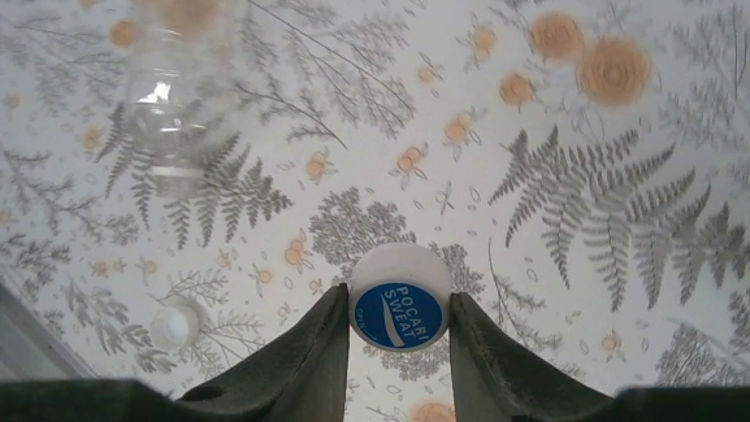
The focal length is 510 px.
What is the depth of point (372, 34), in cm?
33.3
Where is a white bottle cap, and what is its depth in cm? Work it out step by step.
Position in the image: (399, 283)
Endpoints: (396, 351), (403, 243)
Span in the image = sqrt((403 - 396)^2 + (351 - 243)^2) = 108 px
Real span: about 3.1 cm
Depth = focal length * real span / span in the image = 510 * 3.1 / 108 = 14.6 cm
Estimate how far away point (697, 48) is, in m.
0.292
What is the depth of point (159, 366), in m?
0.358
